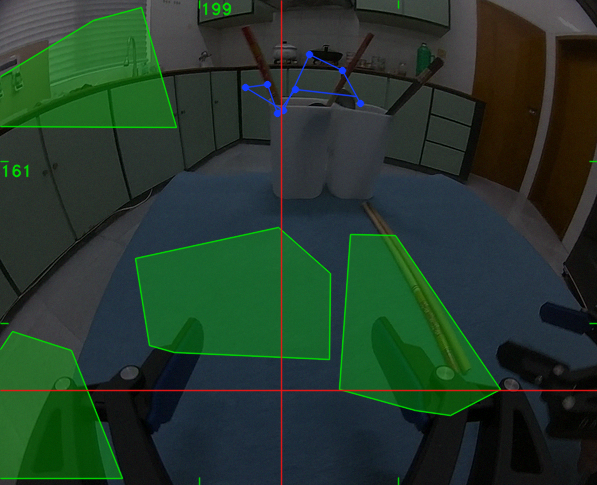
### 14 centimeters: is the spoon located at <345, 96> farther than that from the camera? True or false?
True.

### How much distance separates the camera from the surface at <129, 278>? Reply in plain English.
Roughly 20.5 centimeters from the viewpoint.

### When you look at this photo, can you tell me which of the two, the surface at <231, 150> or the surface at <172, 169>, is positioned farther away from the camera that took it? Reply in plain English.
The more distant is the surface at <231, 150>.

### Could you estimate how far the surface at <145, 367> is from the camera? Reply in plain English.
Roughly 7.1 centimeters.

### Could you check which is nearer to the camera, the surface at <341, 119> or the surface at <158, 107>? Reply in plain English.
The surface at <341, 119> is nearer.

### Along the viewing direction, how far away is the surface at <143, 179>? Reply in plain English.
Depth: 133.6 centimeters.

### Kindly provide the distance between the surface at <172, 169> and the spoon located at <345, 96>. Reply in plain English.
Estimated: 158.5 centimeters.

